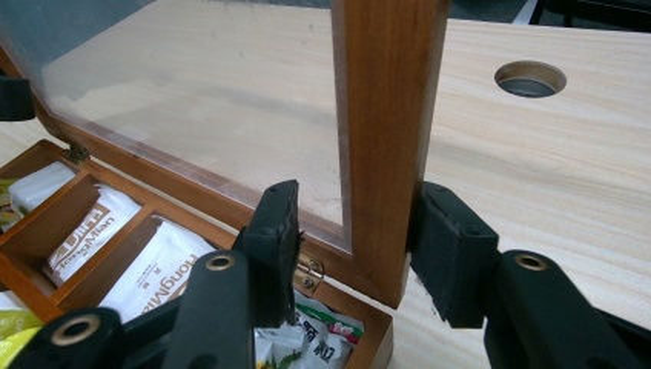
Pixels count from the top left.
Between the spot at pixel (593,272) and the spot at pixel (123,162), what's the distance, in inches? 10.0 inches
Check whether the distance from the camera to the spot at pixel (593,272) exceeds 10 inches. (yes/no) no
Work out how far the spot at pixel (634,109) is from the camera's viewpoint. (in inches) 8.7 inches
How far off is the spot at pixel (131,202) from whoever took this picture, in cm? 18.4 centimeters
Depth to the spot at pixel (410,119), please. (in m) 0.066 meters
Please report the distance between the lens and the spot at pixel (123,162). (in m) 0.187 meters
